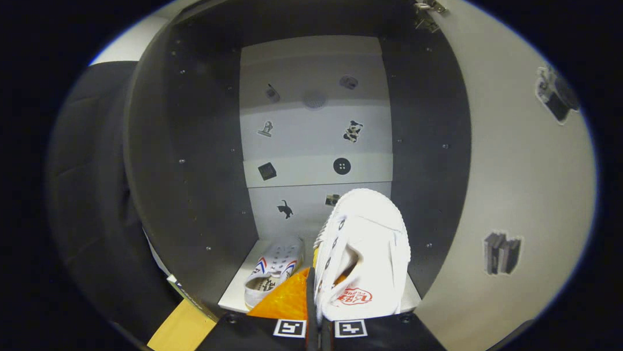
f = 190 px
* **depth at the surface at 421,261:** 22.8 cm
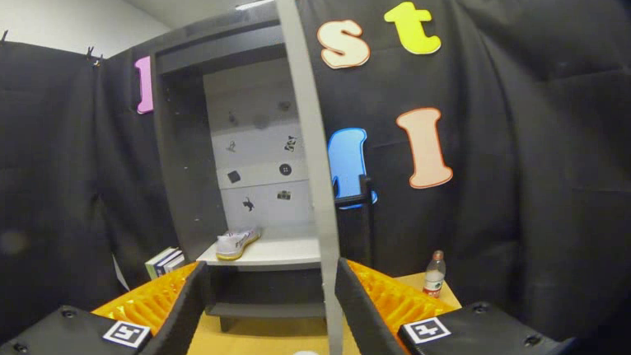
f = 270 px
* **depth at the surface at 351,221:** 92.8 cm
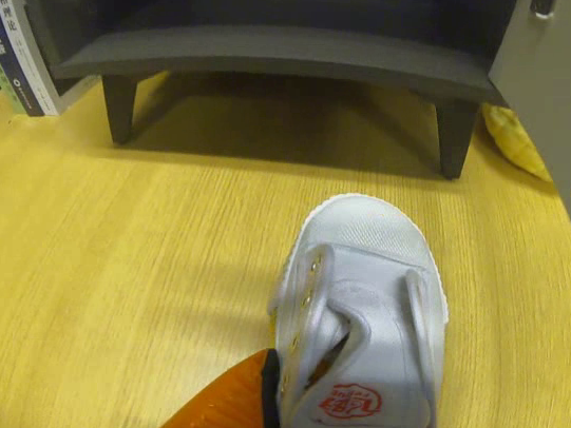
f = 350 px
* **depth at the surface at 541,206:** 26.7 cm
